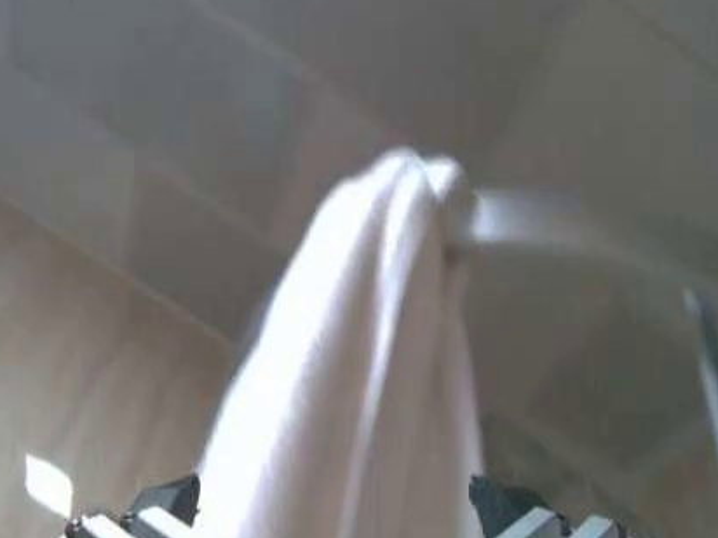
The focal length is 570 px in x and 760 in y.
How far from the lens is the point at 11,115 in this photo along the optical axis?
123.8cm

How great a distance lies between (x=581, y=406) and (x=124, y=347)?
43.06 inches

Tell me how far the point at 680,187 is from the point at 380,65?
54.1 centimetres

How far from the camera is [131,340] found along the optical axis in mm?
1368

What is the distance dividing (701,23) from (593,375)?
0.603 m

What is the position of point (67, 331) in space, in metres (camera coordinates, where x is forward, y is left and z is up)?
(1.308, 0.702, -0.111)

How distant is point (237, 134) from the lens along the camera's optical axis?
3.668ft

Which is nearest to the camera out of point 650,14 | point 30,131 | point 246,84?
point 650,14

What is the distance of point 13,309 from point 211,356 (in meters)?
0.479

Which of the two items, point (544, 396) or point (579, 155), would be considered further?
point (544, 396)

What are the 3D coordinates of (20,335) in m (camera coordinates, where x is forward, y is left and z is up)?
(1.261, 0.793, -0.114)

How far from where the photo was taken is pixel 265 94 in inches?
41.86

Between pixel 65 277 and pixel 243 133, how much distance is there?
2.007ft

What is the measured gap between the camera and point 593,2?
0.921m

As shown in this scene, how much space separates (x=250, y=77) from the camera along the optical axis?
3.453 ft

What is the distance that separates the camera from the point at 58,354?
127.4cm

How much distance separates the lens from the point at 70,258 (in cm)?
139.8

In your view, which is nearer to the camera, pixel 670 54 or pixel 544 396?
pixel 670 54

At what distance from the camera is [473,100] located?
3.306ft

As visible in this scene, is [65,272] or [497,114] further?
[65,272]

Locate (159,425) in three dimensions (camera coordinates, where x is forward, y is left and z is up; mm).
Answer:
(1309, 474, -279)

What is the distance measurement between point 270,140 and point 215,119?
11.5 cm

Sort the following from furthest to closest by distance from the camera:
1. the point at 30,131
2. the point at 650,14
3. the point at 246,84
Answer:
the point at 30,131 > the point at 246,84 > the point at 650,14
